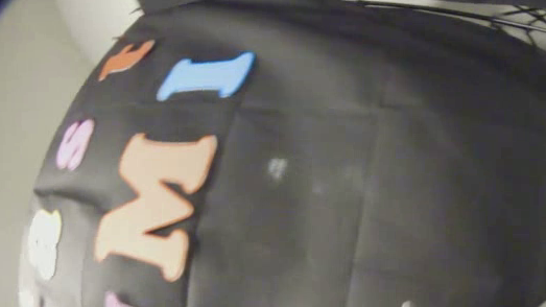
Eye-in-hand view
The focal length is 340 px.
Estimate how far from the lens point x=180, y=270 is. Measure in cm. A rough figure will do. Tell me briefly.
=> The camera is separated from point x=180, y=270 by 71 cm.
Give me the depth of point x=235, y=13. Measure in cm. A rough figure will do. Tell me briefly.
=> The camera sees point x=235, y=13 at a depth of 102 cm.
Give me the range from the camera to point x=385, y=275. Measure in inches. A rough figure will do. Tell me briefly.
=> From where the picture was taken, point x=385, y=275 is about 19 in away.
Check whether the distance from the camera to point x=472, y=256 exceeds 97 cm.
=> No
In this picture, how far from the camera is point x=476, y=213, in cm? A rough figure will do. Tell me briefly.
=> Point x=476, y=213 appears at a camera distance of 46 cm.
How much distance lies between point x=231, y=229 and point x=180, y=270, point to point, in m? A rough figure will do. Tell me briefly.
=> The straight-line distance between point x=231, y=229 and point x=180, y=270 is 0.18 m.
